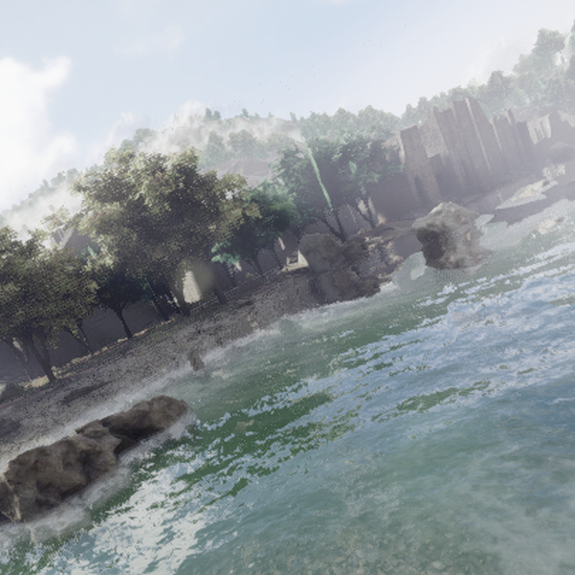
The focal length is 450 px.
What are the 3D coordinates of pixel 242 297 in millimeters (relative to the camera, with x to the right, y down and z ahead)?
(-3575, 840, 34537)

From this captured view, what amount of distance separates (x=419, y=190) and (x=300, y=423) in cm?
5797

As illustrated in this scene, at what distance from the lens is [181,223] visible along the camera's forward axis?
31.1 m

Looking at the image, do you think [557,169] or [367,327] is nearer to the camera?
[367,327]

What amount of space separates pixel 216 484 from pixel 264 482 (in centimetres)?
142

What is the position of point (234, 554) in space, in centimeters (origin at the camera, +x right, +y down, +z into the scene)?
(-87, 440, 713)

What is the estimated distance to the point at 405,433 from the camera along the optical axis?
9768mm

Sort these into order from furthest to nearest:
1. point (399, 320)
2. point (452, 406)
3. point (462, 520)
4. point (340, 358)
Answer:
point (399, 320) > point (340, 358) > point (452, 406) > point (462, 520)

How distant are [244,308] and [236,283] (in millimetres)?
21769

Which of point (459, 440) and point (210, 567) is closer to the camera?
point (210, 567)

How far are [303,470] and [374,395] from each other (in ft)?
12.2

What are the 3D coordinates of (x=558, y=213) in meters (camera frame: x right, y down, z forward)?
(18.05, -4.81, 32.75)

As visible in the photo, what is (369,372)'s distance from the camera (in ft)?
47.2

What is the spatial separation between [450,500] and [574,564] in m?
1.65

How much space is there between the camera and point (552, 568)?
5683 millimetres

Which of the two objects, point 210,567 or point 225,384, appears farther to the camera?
point 225,384

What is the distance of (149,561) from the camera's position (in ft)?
26.0

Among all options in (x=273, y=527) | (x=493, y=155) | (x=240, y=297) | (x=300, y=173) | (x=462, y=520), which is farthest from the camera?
(x=493, y=155)

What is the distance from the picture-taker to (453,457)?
8.33 meters

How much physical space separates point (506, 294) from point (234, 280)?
3694cm

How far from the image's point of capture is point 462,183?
219 ft

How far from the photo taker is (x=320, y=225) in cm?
6812

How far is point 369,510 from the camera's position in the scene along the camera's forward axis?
7.37 metres
